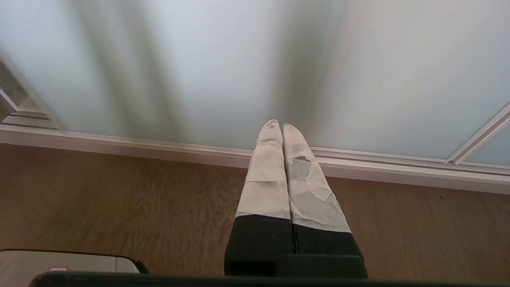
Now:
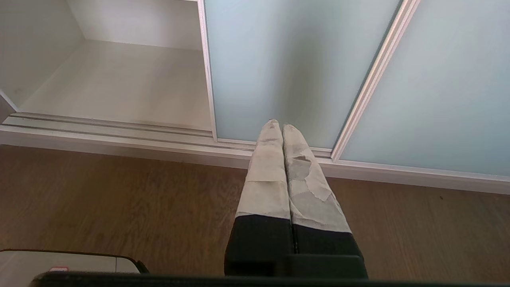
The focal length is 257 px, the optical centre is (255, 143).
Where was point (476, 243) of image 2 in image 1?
[476, 243]
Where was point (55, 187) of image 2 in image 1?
[54, 186]
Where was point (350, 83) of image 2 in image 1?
[351, 82]
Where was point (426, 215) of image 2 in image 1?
[426, 214]
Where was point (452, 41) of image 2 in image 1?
[454, 41]
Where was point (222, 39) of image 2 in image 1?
[222, 38]
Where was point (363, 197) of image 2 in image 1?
[364, 196]
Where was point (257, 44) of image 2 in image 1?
[257, 44]
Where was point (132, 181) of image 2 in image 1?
[132, 180]
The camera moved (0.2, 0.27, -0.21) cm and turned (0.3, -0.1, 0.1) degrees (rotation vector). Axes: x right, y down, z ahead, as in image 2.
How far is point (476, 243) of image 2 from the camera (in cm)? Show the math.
Same point in image 1: (476, 243)
Lens distortion: small
With the camera's turn undone = (476, 243) rotated by (-0.3, 0.1, -0.1) degrees = (477, 244)
Shift in x = 477 - 476 = 1 px, too small to triangulate
Depth by eye ≈ 78.5 cm
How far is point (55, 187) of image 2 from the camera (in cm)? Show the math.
Same point in image 1: (54, 186)
Lens distortion: small
With the camera's turn undone = (54, 186) rotated by (-0.3, 0.1, -0.1) degrees = (55, 188)
Shift in y = 188 - 187 = 1 px, too small to triangulate
Depth by eye ≈ 78.9 cm
